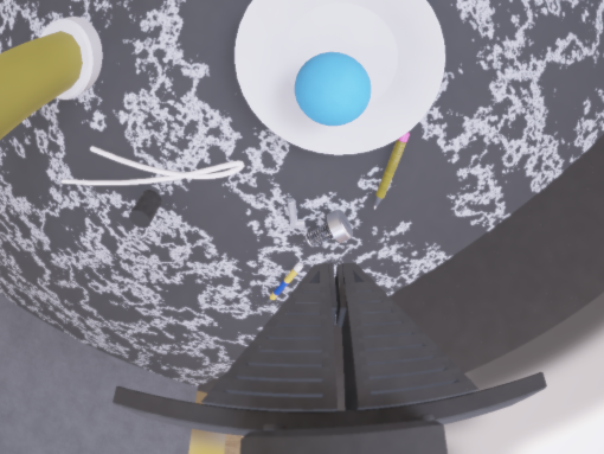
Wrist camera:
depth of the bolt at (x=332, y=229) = 32 cm
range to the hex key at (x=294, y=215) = 34 cm
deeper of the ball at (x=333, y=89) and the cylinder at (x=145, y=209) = The cylinder
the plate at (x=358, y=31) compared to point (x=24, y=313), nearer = The plate at (x=358, y=31)
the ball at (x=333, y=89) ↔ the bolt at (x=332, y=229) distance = 17 cm
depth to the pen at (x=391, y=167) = 29 cm
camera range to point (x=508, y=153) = 28 cm
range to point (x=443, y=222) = 36 cm
